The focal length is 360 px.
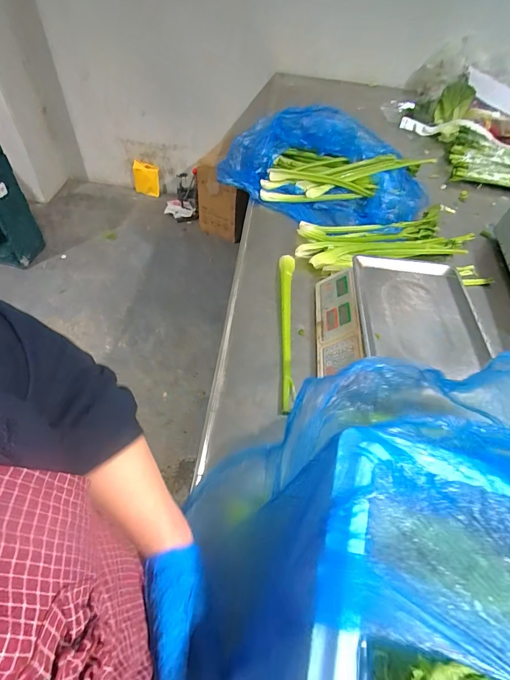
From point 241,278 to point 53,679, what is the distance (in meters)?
0.89

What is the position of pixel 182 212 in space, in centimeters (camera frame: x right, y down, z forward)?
(-48.1, -84.8, 238.2)

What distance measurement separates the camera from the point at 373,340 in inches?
28.22

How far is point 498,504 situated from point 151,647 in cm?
32.2

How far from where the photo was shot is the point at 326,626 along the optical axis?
243mm

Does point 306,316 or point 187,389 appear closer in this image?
point 306,316

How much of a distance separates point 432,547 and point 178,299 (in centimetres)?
182.6

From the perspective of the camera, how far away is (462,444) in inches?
13.37

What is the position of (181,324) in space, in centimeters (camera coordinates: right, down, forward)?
(-39.5, -8.3, 192.7)

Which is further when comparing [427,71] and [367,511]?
[427,71]

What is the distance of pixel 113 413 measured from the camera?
0.37m

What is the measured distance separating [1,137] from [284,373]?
2.31 metres

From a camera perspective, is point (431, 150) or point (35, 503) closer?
point (35, 503)

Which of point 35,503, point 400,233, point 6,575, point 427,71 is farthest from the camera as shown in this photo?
point 427,71

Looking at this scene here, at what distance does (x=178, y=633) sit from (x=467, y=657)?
0.23m

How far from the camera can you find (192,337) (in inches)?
72.34

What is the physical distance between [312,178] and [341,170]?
0.385 ft

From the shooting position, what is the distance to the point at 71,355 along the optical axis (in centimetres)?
33.7

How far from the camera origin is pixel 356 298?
2.609 ft

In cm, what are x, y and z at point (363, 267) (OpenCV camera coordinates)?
(24.8, -16.5, 82.0)

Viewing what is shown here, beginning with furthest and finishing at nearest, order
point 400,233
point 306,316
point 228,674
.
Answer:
point 400,233, point 306,316, point 228,674

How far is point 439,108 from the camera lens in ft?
5.14

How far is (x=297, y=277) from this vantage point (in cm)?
94.6
